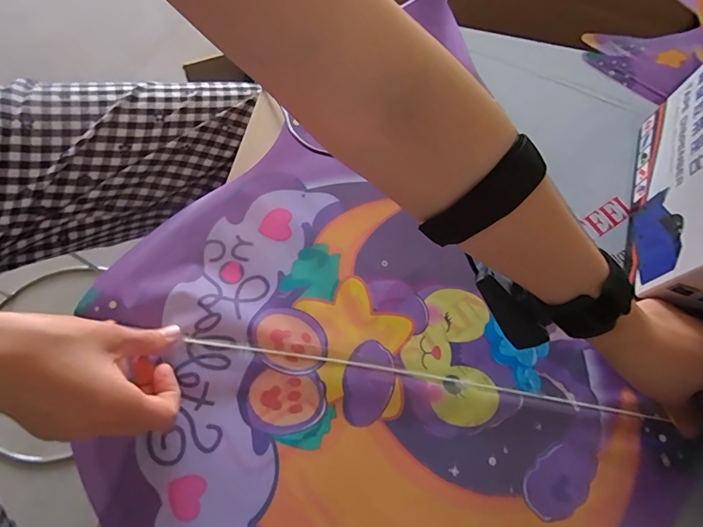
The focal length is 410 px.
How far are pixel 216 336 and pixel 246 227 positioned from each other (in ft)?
0.34

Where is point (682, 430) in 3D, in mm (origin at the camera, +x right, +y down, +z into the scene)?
(261, 132, 325)

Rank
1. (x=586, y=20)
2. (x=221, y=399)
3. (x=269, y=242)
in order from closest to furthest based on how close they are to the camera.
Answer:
1. (x=221, y=399)
2. (x=269, y=242)
3. (x=586, y=20)

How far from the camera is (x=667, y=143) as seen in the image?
37.0 cm

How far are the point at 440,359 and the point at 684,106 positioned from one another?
0.31m

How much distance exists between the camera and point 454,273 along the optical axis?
0.35 m

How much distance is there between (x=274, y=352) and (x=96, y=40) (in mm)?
1608

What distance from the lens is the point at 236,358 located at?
0.33 m

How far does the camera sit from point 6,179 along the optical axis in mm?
356

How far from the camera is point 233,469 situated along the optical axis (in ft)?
0.99

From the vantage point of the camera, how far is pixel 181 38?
1490 mm

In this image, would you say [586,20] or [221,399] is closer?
[221,399]

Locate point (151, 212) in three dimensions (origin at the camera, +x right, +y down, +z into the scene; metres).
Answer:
(-0.217, -0.055, 0.446)

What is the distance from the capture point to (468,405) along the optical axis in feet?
1.07

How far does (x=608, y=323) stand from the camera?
260 mm

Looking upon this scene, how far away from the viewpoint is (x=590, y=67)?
477 millimetres

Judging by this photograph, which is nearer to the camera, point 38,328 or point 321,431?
point 38,328

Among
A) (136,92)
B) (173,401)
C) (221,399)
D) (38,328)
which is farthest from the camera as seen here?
(136,92)

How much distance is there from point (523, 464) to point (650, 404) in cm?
11.9

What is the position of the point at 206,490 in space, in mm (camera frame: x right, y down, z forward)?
(-105, 164, 298)

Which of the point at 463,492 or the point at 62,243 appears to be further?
the point at 62,243

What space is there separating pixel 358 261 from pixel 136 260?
19.5cm

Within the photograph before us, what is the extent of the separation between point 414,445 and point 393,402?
34mm
